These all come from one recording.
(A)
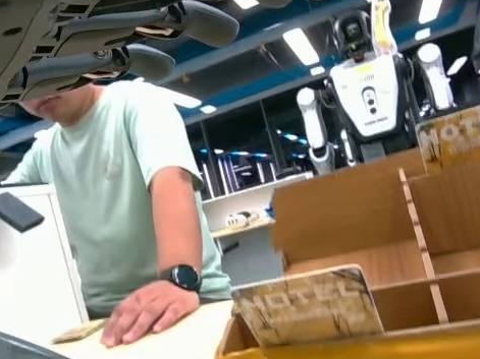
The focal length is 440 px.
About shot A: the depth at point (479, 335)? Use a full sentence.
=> Along the camera's viewing axis, point (479, 335) is 5.9 inches out.
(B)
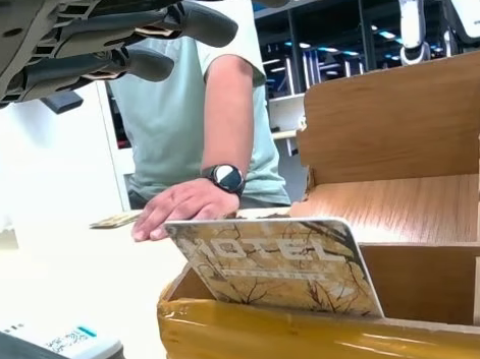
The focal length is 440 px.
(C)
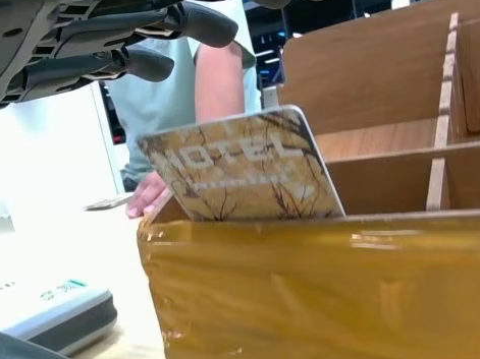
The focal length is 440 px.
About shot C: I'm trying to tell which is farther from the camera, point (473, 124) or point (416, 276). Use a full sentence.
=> Depth comparison of point (473, 124) and point (416, 276): the farther is point (473, 124).
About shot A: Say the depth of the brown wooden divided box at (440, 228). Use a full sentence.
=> Measured from the camera, the brown wooden divided box at (440, 228) is 10.3 inches away.
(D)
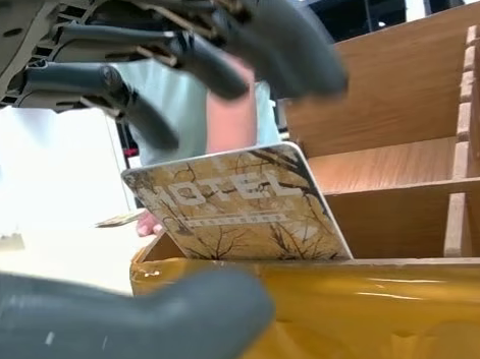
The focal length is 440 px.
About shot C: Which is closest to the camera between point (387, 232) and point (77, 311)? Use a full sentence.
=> Looking at point (387, 232) and point (77, 311), the camera sits closer to point (387, 232).
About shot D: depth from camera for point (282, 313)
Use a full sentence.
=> Along the camera's viewing axis, point (282, 313) is 4.3 inches out.
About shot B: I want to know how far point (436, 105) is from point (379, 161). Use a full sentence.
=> The vector from point (436, 105) to point (379, 161) has a length of 1.5 inches.
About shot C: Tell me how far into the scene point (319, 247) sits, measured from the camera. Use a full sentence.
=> From where the picture was taken, point (319, 247) is about 4.6 inches away.
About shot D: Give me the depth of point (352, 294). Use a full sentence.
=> Seen from the camera, point (352, 294) lies at a depth of 3.9 inches.
